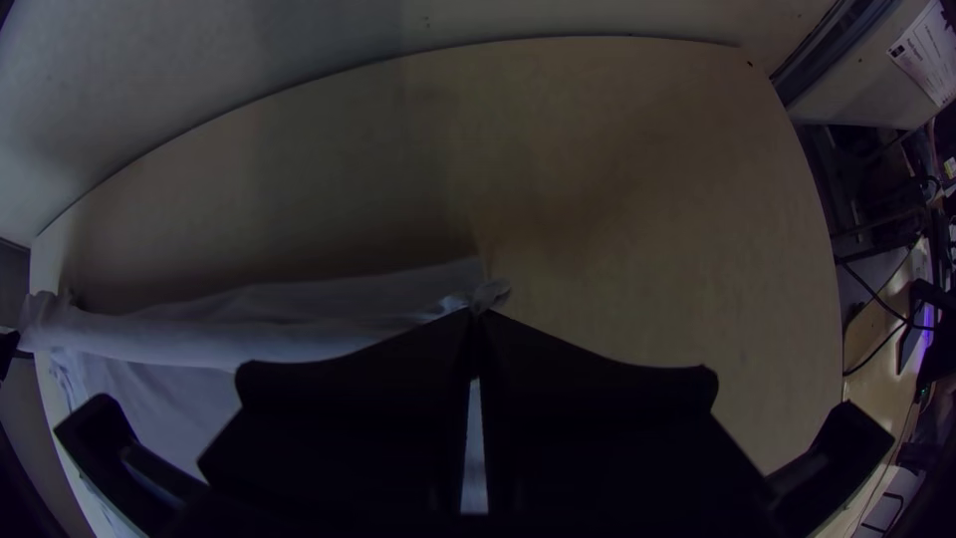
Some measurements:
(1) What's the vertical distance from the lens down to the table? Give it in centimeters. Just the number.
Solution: 17.6
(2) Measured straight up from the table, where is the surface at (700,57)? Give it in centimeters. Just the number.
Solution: 0.0
